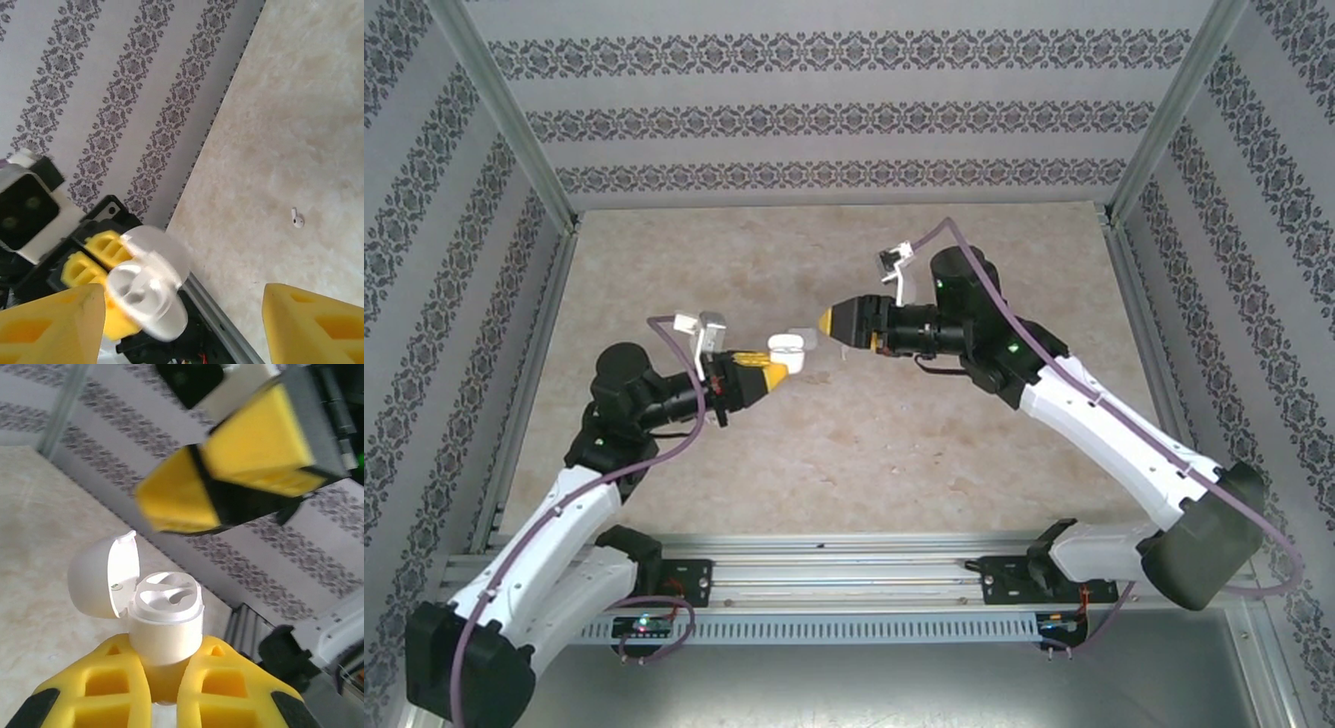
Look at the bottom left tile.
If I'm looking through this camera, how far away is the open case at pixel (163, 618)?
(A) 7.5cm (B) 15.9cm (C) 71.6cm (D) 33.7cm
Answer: A
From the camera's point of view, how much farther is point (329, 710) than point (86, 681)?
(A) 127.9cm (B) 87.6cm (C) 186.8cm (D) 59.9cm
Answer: D
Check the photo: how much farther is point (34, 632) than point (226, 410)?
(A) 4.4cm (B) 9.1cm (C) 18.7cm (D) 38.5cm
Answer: C
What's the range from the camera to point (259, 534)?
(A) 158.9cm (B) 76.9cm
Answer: B
